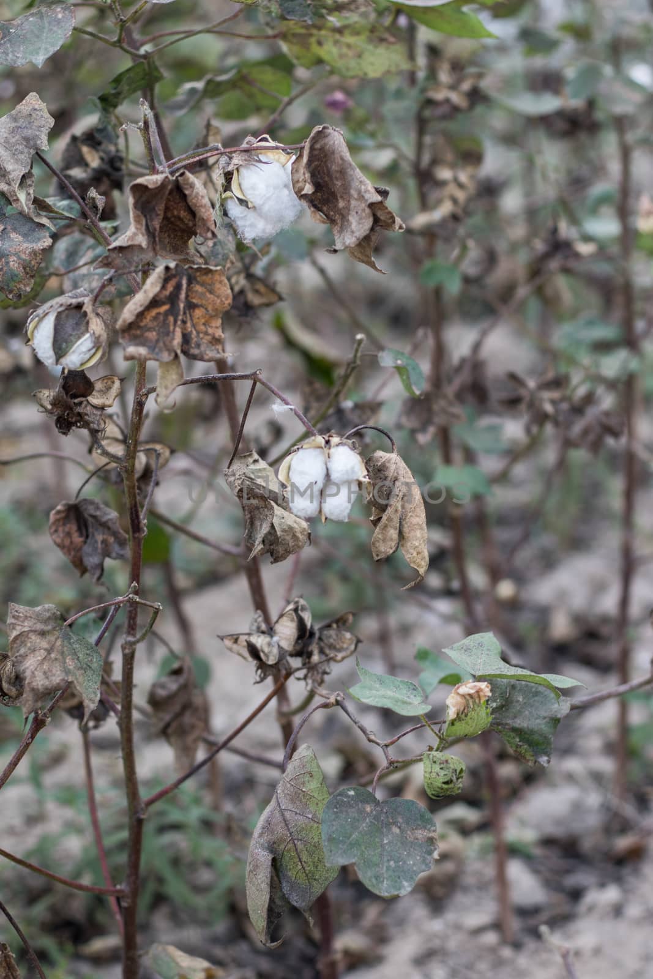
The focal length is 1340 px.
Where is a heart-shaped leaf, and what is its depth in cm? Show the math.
Location: (379, 839)
Edge pixels: (324, 809), (430, 867)
Size in pixels = sqrt((430 - 324)^2 + (867 - 809)^2) = 121 px
Physical size ≈ 4.8 cm
Depth = focal length * physical size / size in pixels = 1340 * 4.8 / 121 = 53.2 cm
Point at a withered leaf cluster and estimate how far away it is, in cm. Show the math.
Location: (342, 194)
Edge pixels: (308, 137), (381, 270)
Size in pixels = sqrt((381 - 308)^2 + (270 - 137)^2) = 152 px
Physical size ≈ 5.8 cm
Depth = focal length * physical size / size in pixels = 1340 * 5.8 / 152 = 51.1 cm
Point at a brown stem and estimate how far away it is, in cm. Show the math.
Location: (99, 827)
Edge pixels: (81, 729), (120, 933)
Size in pixels = sqrt((120 - 81)^2 + (933 - 729)^2) = 208 px
Physical size ≈ 10.4 cm
Depth = focal length * physical size / size in pixels = 1340 * 10.4 / 208 = 67.0 cm
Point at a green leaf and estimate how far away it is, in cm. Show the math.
Location: (289, 846)
Edge pixels: (267, 944), (310, 748)
Size in pixels = sqrt((310 - 267)^2 + (944 - 748)^2) = 201 px
Physical size ≈ 8.2 cm
Depth = focal length * physical size / size in pixels = 1340 * 8.2 / 201 = 54.7 cm
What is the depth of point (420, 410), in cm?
77.3
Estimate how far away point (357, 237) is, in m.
0.514
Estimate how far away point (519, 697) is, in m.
0.560
